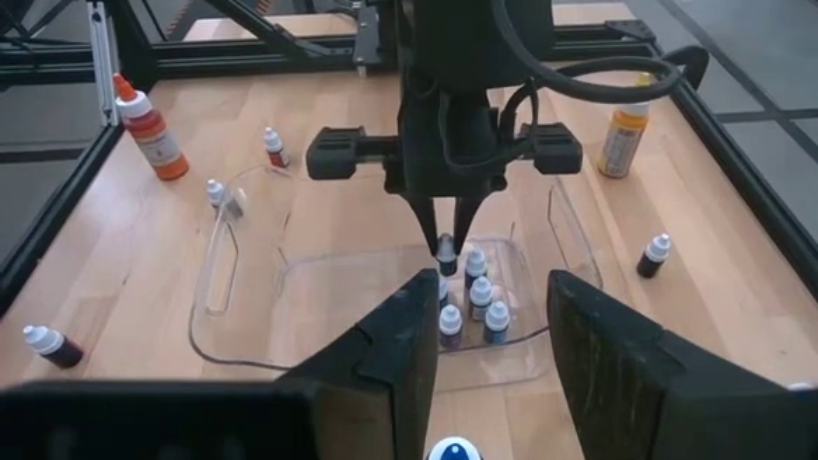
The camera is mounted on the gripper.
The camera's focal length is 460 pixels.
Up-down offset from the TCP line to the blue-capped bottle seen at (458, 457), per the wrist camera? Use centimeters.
Down: 13.3 cm.
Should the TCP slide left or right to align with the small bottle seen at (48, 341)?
Left.
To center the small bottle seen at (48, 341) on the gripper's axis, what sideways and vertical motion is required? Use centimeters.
Left: 31.4 cm, down: 14.4 cm.
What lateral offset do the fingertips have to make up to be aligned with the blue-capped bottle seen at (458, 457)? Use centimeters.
Left: 0.6 cm.
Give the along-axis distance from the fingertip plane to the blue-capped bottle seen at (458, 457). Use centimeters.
Around 7.8 cm.
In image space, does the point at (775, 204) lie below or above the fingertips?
Above.
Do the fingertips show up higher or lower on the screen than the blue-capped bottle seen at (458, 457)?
Higher.
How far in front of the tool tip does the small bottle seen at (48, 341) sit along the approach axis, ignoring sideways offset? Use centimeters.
Around 19.1 cm.
